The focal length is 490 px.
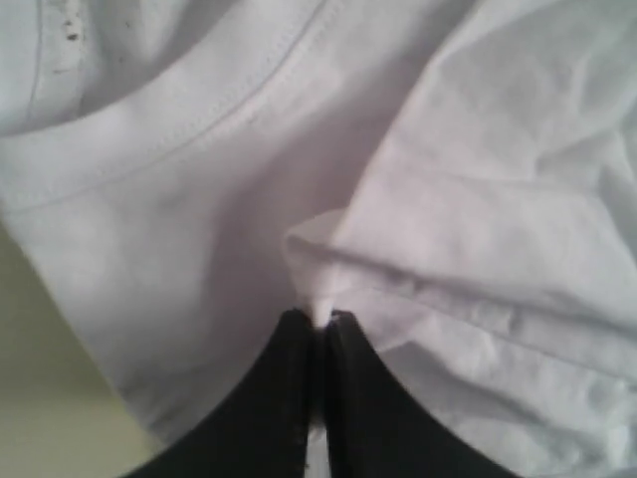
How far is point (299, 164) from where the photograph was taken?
127 millimetres

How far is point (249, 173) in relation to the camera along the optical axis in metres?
0.13

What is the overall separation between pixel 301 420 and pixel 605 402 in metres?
0.11

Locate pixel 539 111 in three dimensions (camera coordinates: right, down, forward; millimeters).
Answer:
(58, -27, 128)

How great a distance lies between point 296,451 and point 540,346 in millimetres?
99

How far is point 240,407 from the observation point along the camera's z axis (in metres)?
0.08

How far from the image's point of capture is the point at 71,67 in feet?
0.39

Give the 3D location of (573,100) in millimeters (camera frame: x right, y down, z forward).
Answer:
(67, -30, 129)

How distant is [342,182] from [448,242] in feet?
0.10

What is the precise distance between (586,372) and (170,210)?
12.4 centimetres

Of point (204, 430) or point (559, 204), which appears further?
point (559, 204)

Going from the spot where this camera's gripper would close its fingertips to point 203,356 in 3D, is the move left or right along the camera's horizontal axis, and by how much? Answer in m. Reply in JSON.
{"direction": "left", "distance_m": 0.032}

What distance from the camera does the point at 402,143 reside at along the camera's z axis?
127 millimetres

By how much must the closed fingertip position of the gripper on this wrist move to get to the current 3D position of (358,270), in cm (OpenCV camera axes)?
(1.0, -1.8, 1.0)

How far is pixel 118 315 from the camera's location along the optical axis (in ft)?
0.42

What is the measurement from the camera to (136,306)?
127 mm

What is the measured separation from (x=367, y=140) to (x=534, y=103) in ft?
0.14

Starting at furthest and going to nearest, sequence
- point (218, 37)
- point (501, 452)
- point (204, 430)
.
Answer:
point (501, 452) → point (218, 37) → point (204, 430)

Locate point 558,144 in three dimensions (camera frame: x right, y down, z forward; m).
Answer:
(0.064, -0.019, 0.131)

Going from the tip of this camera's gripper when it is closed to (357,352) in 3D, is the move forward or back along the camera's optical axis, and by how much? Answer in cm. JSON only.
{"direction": "back", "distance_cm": 2.5}

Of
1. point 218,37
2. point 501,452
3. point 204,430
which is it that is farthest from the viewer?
point 501,452

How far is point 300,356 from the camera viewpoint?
93 millimetres

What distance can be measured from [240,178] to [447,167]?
54 mm

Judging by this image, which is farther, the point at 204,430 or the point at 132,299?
the point at 132,299

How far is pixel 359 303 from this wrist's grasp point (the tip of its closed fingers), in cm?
1.7

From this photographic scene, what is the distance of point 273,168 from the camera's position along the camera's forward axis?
0.415 feet

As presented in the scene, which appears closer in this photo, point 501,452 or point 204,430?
point 204,430
